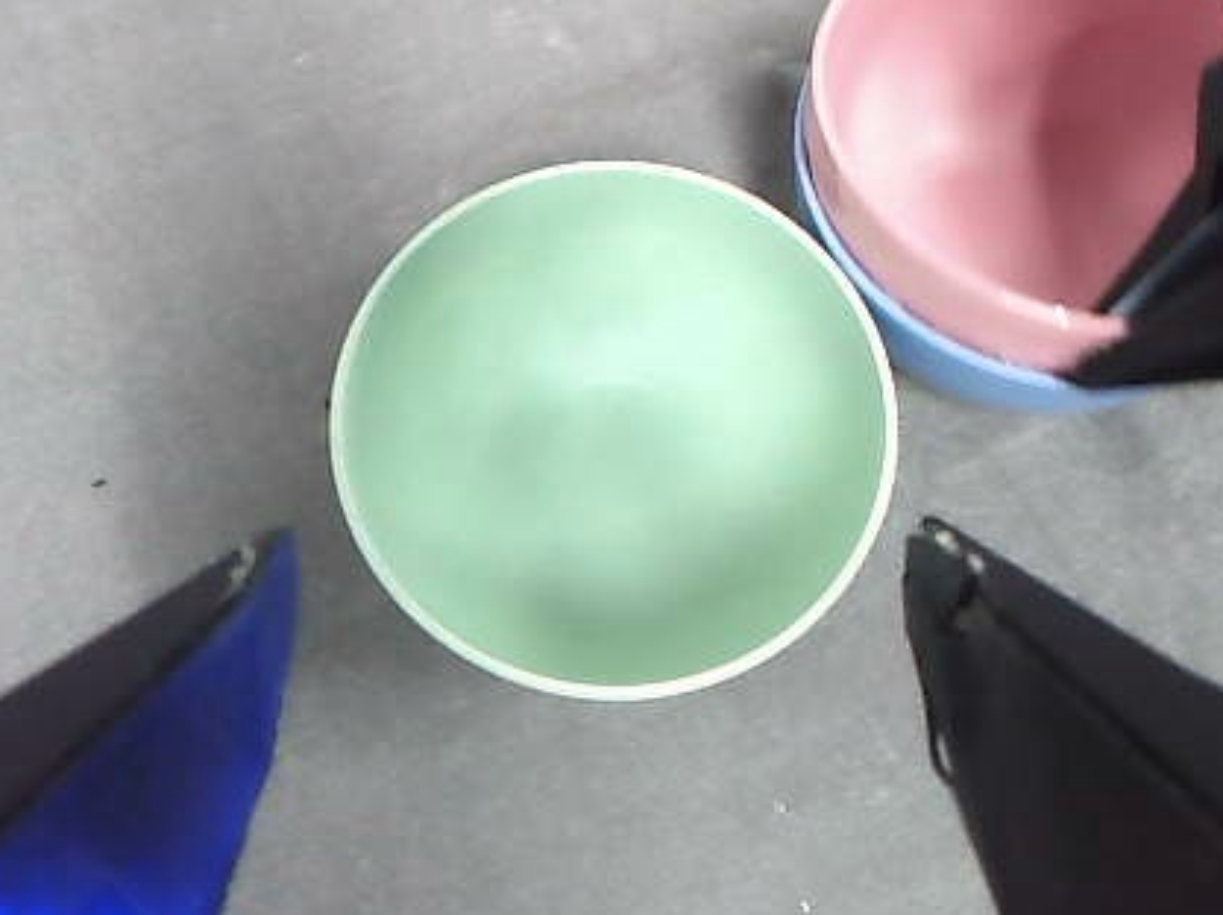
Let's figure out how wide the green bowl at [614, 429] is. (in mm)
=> approximately 150 mm
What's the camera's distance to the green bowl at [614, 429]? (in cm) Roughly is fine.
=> approximately 42 cm
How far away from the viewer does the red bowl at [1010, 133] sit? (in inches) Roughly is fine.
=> approximately 17 in
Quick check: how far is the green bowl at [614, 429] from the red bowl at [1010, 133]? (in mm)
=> approximately 164 mm
